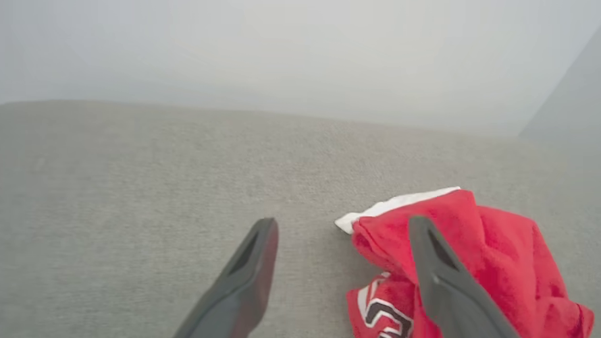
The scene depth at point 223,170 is 0.360 metres.
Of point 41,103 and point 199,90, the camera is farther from point 199,90.
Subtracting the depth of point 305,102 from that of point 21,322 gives -0.386 metres.
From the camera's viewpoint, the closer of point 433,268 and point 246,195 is point 433,268.
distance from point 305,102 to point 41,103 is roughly 0.378 metres
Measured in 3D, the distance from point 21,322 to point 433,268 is 0.290 metres.
